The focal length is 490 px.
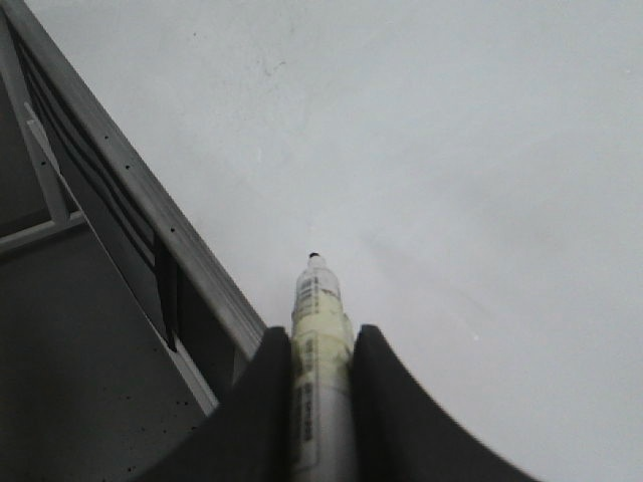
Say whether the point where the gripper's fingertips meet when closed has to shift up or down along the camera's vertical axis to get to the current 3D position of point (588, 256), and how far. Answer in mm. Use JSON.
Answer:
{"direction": "up", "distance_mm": 20}

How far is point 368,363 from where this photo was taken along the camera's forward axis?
0.09m

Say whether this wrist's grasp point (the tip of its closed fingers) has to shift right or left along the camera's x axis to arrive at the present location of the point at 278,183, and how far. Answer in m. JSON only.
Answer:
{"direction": "left", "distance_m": 0.028}

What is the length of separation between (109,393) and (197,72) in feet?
3.21

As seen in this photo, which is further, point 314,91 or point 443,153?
point 314,91

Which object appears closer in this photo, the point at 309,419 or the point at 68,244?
the point at 309,419

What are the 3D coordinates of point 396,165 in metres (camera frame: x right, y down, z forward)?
(0.037, -0.034, 0.259)

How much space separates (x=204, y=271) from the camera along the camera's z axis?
29.2cm

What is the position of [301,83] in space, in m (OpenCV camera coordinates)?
(-0.014, -0.088, 0.294)

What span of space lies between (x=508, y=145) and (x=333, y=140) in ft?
0.31

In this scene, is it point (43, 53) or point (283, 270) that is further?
point (43, 53)

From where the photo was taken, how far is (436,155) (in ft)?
0.82

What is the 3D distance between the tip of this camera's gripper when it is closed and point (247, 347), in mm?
160

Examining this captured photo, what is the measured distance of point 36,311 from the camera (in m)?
1.20

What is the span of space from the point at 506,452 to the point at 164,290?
43.2 centimetres

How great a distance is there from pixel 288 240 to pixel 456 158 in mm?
101

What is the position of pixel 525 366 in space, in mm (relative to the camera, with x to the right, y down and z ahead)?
(88, 59, 217)

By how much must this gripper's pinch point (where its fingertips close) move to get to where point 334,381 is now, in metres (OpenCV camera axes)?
(0.001, -0.002, -0.021)

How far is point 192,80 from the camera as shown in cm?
33.1

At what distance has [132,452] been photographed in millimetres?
1027

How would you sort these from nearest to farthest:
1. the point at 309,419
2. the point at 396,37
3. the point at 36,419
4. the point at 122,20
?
the point at 309,419 < the point at 396,37 < the point at 122,20 < the point at 36,419

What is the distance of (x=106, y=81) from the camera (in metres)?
0.37

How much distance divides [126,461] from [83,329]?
13.18 inches

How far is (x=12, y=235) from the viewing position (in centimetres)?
123.9

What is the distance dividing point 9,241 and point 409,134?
1.28 metres

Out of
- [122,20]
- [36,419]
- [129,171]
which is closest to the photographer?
[129,171]

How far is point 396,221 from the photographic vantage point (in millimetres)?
253
